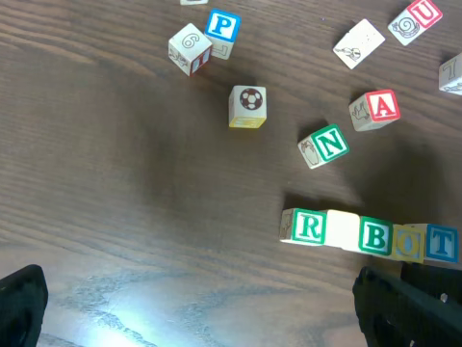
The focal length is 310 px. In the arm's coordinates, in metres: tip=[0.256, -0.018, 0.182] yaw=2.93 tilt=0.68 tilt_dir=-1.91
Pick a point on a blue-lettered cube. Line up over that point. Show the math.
Blue-lettered cube: pixel (224, 20)
Where the gripper would land: (173, 256)
Offset right in the picture ≈ 0.042 m
Offset up in the picture ≈ 0.218 m
Picture right, in the arm's axes = (cos(yaw), sin(yaw)) = (cos(2.93), sin(2.93)) = (-0.978, 0.210)
Picture up, in the arm's axes = (-sin(yaw), cos(yaw)) = (-0.210, -0.978)
Move = offset right × picture right + offset up × picture up = 0.042 × (-0.978, 0.210) + 0.218 × (-0.210, -0.978) = (-0.087, -0.204) m
Target = tip + move = (0.256, -0.018) + (-0.087, -0.204) = (0.169, -0.222) m
Length of the move = √((-0.087)² + (-0.204)²) = 0.222 m
Lined up before the move (within 0.02 m)? 0.222 ≥ 0.02, so no
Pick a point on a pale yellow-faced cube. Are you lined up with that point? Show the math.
Pale yellow-faced cube: pixel (247, 96)
Where the gripper would land: (173, 256)
Offset right in the picture ≈ 0.063 m
Offset up in the picture ≈ 0.141 m
Picture right, in the arm's axes = (cos(yaw), sin(yaw)) = (cos(2.93), sin(2.93)) = (-0.978, 0.210)
Picture up, in the arm's axes = (-sin(yaw), cos(yaw)) = (-0.210, -0.978)
Move = offset right × picture right + offset up × picture up = 0.063 × (-0.978, 0.210) + 0.141 × (-0.210, -0.978) = (-0.091, -0.125) m
Target = tip + move = (0.256, -0.018) + (-0.091, -0.125) = (0.165, -0.143) m
Length of the move = √((-0.091)² + (-0.125)²) = 0.155 m
Lined up (within 0.02 m)? 0.155 ≥ 0.02, so no
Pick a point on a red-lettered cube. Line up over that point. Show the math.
Red-lettered cube: pixel (373, 110)
Where the gripper would land: (173, 256)
Offset right in the picture ≈ 0.184 m
Offset up in the picture ≈ 0.135 m
Picture right, in the arm's axes = (cos(yaw), sin(yaw)) = (cos(2.93), sin(2.93)) = (-0.978, 0.210)
Picture up, in the arm's axes = (-sin(yaw), cos(yaw)) = (-0.210, -0.978)
Move = offset right × picture right + offset up × picture up = 0.184 × (-0.978, 0.210) + 0.135 × (-0.210, -0.978) = (-0.208, -0.093) m
Target = tip + move = (0.256, -0.018) + (-0.208, -0.093) = (0.048, -0.111) m
Length of the move = √((-0.208)² + (-0.093)²) = 0.228 m
Lined up before the move (within 0.02 m)? 0.228 ≥ 0.02, so no
